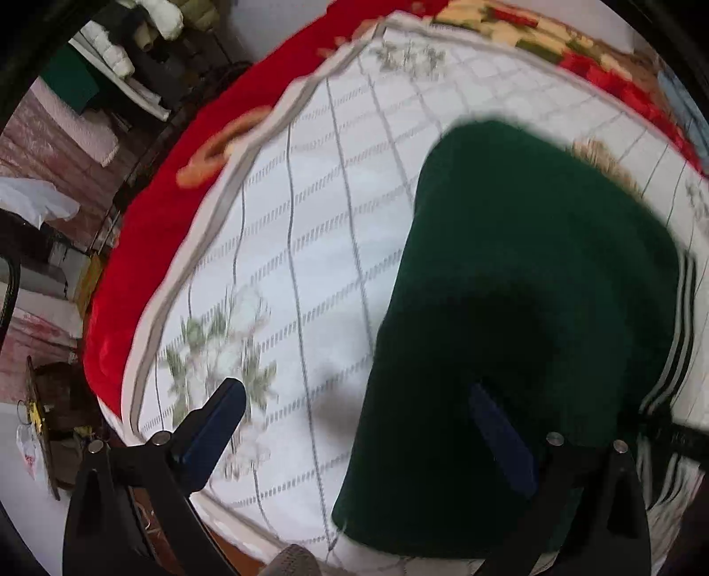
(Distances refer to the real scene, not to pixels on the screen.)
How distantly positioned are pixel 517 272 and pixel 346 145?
0.717 ft

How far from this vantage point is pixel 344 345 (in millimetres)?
199

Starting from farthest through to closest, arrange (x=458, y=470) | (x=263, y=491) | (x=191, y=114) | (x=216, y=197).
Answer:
1. (x=191, y=114)
2. (x=216, y=197)
3. (x=263, y=491)
4. (x=458, y=470)

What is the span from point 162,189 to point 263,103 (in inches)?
7.23

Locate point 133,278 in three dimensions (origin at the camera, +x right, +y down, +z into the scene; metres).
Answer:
(-0.279, -0.027, 0.254)

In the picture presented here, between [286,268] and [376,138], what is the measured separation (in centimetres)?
16.5

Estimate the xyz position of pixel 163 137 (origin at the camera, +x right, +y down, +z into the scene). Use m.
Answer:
(-1.083, -0.913, 1.029)

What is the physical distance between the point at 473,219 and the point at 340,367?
134 mm

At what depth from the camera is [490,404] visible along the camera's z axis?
86 mm

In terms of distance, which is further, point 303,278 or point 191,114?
point 191,114

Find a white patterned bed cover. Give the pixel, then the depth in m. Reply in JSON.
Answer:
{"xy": [301, 248], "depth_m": 0.223}

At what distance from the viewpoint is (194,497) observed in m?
0.186

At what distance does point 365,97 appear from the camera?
27.0 centimetres

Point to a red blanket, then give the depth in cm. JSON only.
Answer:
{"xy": [146, 248], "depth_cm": 26.0}

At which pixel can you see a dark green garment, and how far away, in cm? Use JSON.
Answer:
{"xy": [523, 284], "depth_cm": 11.4}

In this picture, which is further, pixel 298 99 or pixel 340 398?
pixel 298 99

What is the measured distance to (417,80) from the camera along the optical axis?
27.1 cm

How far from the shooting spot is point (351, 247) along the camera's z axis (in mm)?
218

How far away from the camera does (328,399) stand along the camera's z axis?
0.191 metres

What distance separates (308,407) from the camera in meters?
0.192
